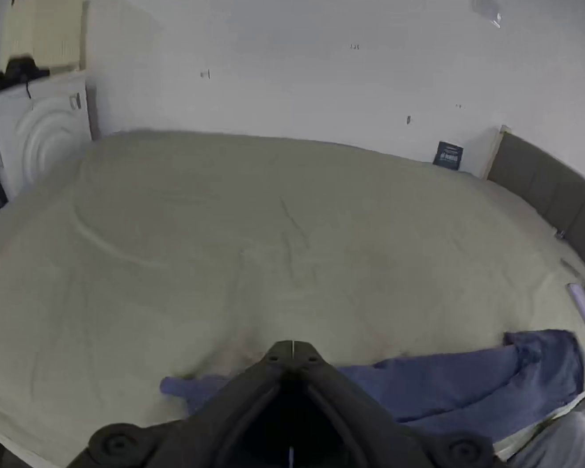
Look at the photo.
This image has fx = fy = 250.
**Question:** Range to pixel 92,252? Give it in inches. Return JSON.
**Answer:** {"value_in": 13}

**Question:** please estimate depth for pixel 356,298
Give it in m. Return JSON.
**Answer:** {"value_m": 0.35}

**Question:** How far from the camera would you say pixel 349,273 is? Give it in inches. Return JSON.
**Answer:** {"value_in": 15}

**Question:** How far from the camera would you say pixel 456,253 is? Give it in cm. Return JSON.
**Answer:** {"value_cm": 48}

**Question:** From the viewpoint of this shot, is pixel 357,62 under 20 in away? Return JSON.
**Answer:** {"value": false}

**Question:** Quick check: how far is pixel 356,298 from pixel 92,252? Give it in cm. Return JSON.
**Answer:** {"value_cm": 43}

